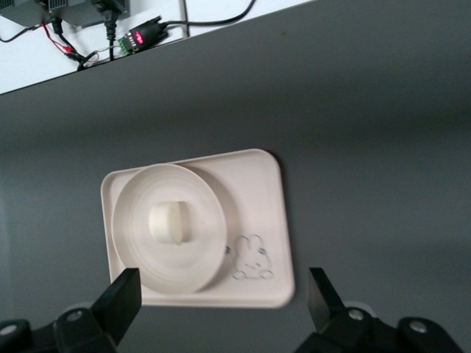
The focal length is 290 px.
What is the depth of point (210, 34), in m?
0.43
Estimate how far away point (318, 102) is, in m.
0.38
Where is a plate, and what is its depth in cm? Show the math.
Pixel: (174, 268)
Edge pixels: (127, 183), (214, 276)
Size in pixels = √((214 − 127)² + (276 − 183)²) = 127 px
Real size ≈ 20.4 cm
Depth = focal length × real size ÷ size in pixels = 290 × 20.4 ÷ 127 = 46.6 cm
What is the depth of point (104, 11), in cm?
48.8
